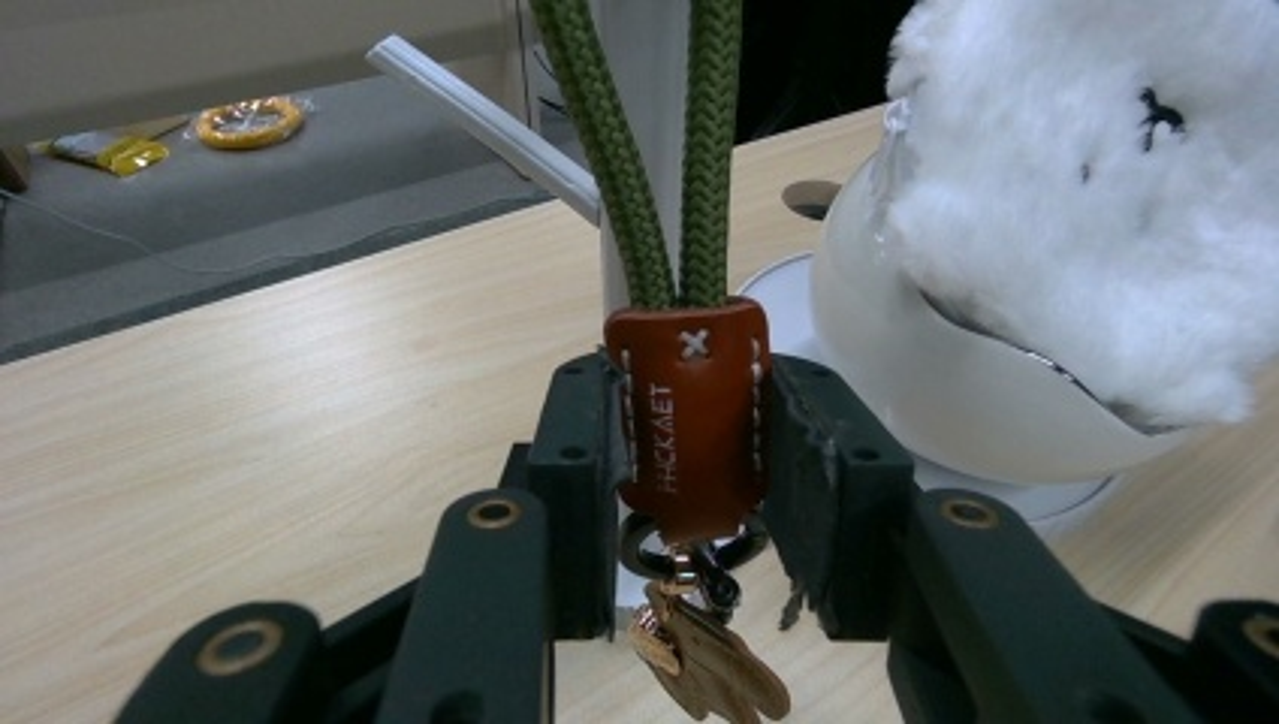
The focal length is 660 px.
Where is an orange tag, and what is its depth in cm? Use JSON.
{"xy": [689, 354], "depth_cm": 9.4}
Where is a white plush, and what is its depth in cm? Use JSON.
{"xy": [1090, 239], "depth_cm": 17.8}
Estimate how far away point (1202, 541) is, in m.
0.235
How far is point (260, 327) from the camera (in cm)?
30.8
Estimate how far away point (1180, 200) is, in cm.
18.7
